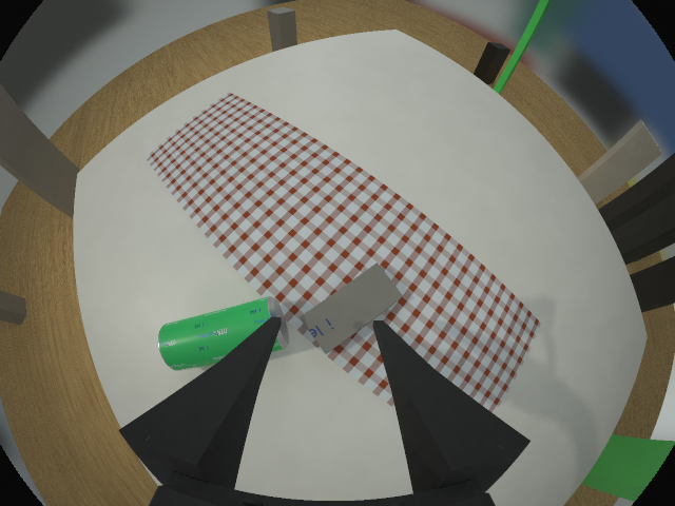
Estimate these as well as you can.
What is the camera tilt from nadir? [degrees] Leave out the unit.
19

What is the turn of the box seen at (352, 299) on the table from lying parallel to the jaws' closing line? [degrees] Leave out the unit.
37

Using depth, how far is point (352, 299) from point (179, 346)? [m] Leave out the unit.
0.18

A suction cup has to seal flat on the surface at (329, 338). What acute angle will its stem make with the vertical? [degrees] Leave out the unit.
0

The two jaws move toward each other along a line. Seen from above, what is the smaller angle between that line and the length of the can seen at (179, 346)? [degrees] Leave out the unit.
19

